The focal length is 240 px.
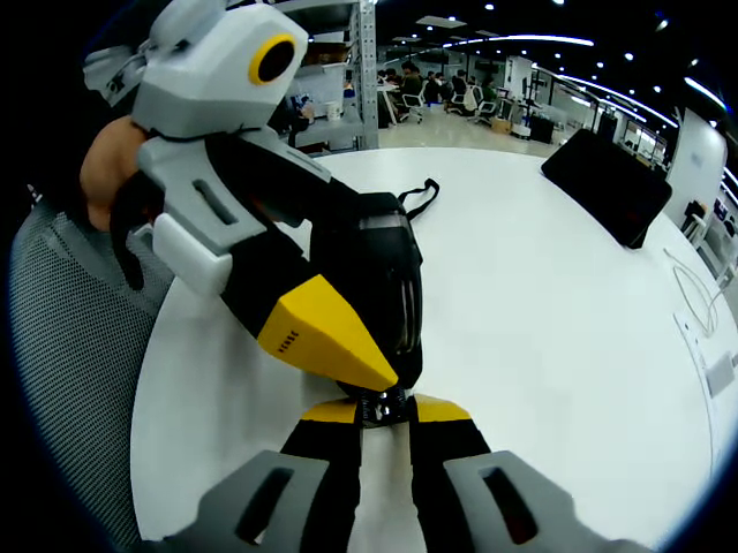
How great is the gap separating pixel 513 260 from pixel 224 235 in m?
0.21

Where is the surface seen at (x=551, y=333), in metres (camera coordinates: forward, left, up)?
(0.141, -0.124, -0.036)

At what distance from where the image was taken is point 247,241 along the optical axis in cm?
6.8

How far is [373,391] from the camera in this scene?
0.11 m

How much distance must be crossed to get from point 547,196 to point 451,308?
27.3 cm

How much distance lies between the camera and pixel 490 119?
11.293 feet

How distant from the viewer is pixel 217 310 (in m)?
0.17

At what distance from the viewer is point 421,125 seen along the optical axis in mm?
3475

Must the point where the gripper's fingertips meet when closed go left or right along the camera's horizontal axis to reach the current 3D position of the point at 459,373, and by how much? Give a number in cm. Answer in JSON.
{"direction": "right", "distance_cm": 4.3}

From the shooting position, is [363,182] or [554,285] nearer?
[554,285]

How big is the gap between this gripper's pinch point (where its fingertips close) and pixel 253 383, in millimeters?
83

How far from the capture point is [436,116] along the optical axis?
12.816 ft

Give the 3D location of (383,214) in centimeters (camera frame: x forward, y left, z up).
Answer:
(9.2, -0.2, 2.7)

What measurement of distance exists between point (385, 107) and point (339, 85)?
322.3cm

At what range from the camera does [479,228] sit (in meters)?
0.22

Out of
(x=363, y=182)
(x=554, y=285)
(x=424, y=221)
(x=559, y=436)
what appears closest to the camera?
(x=559, y=436)

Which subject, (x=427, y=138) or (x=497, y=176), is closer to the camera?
(x=497, y=176)

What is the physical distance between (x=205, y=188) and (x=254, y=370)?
114mm

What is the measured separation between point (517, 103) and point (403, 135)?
8.417ft

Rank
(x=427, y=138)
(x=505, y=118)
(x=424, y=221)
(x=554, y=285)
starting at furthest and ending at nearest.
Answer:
(x=505, y=118)
(x=427, y=138)
(x=424, y=221)
(x=554, y=285)

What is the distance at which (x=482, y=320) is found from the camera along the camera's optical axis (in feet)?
0.50

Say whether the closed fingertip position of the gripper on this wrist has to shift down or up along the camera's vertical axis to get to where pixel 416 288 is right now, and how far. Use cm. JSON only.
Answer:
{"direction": "up", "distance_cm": 6.0}

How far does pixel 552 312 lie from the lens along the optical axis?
0.501 ft

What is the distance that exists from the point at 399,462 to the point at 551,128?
522.8 cm

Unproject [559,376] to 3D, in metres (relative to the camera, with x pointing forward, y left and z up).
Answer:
(0.120, -0.118, -0.060)

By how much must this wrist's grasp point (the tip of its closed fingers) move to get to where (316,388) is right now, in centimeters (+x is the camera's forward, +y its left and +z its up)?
(0.3, 4.0, 0.1)

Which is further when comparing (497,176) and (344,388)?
(497,176)
